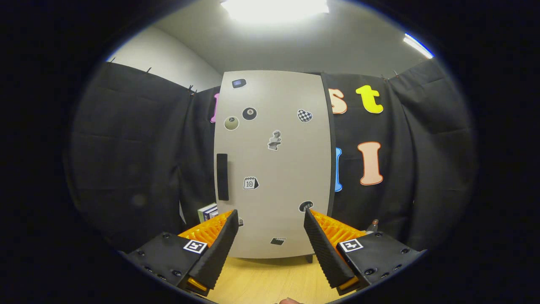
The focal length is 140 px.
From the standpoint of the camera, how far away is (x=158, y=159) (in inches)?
29.85

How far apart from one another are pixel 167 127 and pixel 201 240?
1155 millimetres

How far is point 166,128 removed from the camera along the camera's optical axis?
2.727 feet

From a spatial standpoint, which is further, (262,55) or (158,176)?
(262,55)

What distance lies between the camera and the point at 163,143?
31.91 inches

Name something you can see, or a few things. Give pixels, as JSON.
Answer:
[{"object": "shoe cabinet door", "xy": [274, 164]}, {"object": "dark handle", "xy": [222, 177]}]

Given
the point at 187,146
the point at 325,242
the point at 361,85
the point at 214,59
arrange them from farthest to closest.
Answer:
the point at 214,59
the point at 187,146
the point at 361,85
the point at 325,242

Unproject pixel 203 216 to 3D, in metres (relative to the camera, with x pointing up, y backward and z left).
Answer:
(-0.344, -0.579, 0.359)

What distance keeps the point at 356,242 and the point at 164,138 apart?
1.200m

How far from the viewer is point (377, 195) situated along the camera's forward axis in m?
0.654

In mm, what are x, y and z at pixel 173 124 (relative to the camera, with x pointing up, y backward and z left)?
(314, -892, 830)

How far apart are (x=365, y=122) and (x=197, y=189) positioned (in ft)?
4.349

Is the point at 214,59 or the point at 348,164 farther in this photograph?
the point at 214,59

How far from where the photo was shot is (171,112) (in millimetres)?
861

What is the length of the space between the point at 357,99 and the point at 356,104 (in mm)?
54

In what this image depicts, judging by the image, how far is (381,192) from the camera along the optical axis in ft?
2.117

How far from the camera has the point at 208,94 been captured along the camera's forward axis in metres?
1.004

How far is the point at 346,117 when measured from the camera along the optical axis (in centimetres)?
76.3
